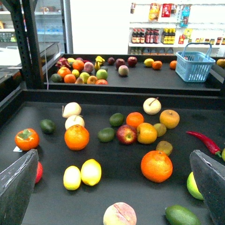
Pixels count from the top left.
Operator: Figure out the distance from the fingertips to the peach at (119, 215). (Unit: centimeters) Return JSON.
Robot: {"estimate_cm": 42.9}
